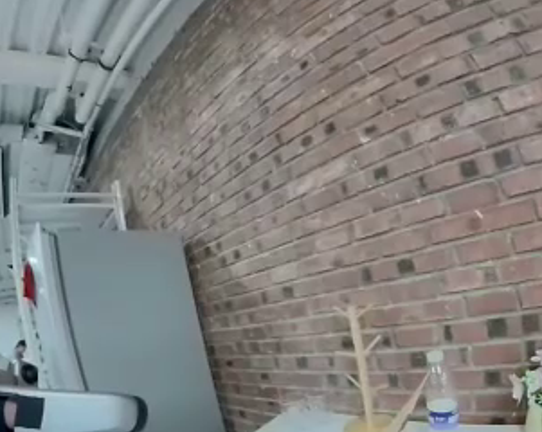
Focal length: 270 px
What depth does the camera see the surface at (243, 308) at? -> 953 mm
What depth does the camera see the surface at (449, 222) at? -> 590 mm
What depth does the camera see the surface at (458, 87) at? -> 598 mm
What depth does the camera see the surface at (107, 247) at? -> 837 mm
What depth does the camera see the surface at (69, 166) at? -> 1959 mm
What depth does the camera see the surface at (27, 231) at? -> 1120 mm
